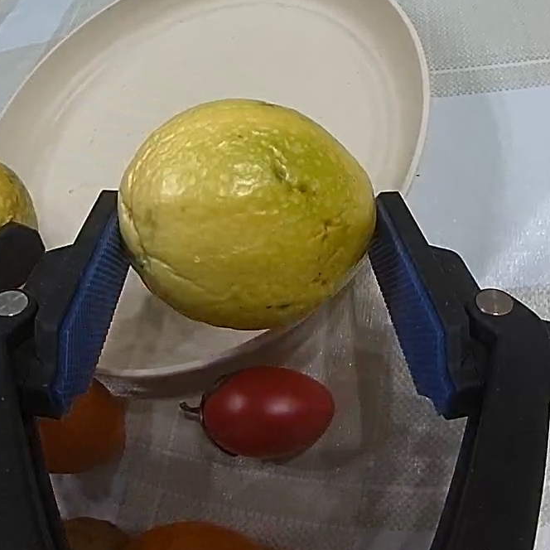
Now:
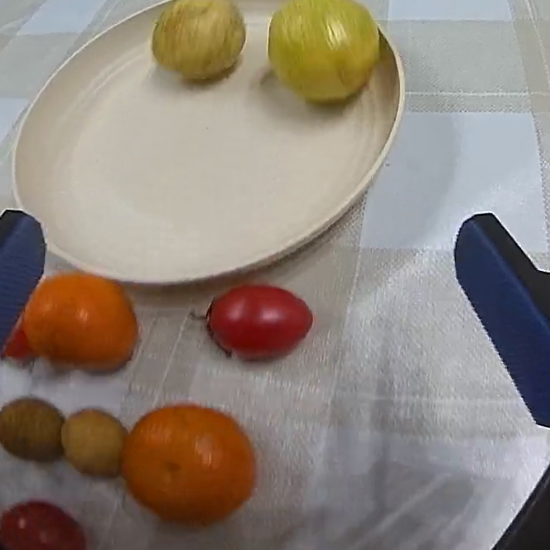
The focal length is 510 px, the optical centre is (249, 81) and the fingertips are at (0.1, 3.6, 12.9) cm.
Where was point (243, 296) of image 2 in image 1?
[245, 384]
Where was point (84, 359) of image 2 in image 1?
[67, 463]
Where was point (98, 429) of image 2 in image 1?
[93, 542]
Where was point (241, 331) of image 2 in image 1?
[244, 429]
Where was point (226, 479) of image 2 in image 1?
out of view
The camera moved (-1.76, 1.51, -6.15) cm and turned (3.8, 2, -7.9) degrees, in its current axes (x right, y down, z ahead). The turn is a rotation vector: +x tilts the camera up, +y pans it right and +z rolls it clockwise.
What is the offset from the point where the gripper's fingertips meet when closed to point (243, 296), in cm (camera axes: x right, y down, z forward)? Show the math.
Same point in image 1: (245, 384)
Lens distortion: too large to triangulate
Estimated depth ≈ 18.9 cm
Right of the camera ≈ -0.2 cm
Down from the camera ≈ 8.5 cm
Offset = (right, down, depth) − fingertips = (-0.2, 8.5, 18.9) − (0.1, 3.6, 12.9) = (-0.3, 4.9, 6.0) cm
Would closing now pinch that exact spot? no
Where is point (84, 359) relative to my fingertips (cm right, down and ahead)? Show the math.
Same point in image 1: (67, 463)
Lens distortion: too large to triangulate
Estimated depth ≈ 17.9 cm
Right of the camera ≈ -6.8 cm
Down from the camera ≈ 11.4 cm
Offset = (right, down, depth) − fingertips = (-6.8, 11.4, 17.9) − (0.1, 3.6, 12.9) = (-6.9, 7.8, 5.0) cm
Would closing now pinch that exact spot? no
